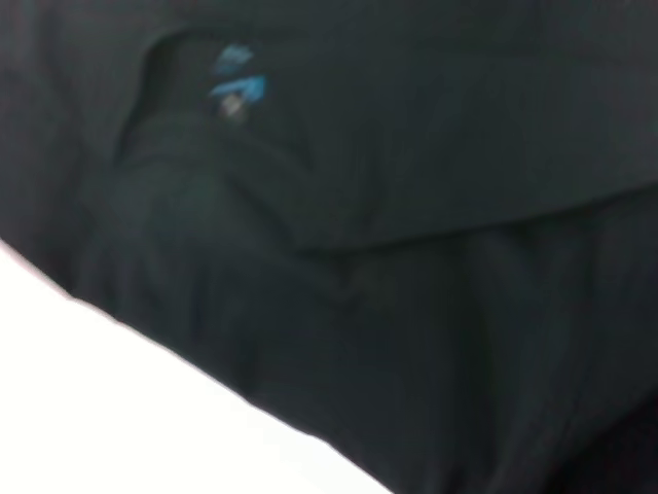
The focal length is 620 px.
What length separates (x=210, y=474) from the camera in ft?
0.950

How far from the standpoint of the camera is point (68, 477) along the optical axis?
1.111ft

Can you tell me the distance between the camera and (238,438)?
28.7 cm

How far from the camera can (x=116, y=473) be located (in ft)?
1.052

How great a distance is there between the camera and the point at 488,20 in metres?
0.283

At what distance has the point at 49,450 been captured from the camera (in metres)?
0.352

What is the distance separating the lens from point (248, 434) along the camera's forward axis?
0.936 feet

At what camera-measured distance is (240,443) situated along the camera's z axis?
11.27 inches
